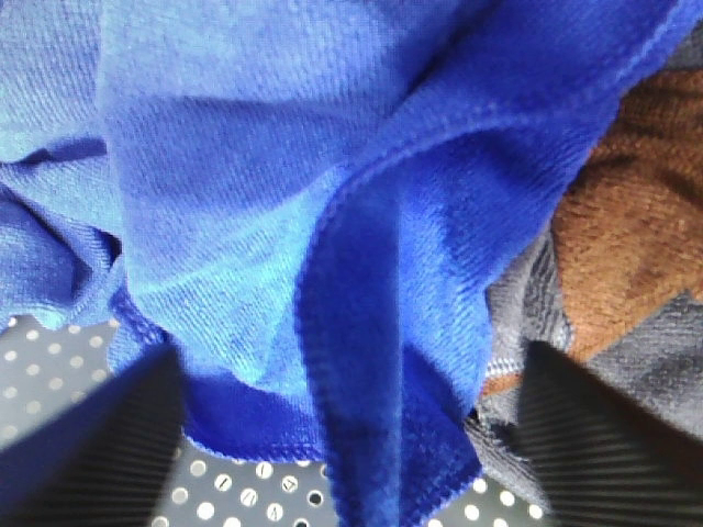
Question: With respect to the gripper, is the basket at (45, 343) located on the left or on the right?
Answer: To center on the basket at (45, 343), the arm must translate left.

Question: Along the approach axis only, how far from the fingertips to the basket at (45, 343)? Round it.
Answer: The basket at (45, 343) lies ahead of the gripper tips, along the gripper axis, by 8 cm.

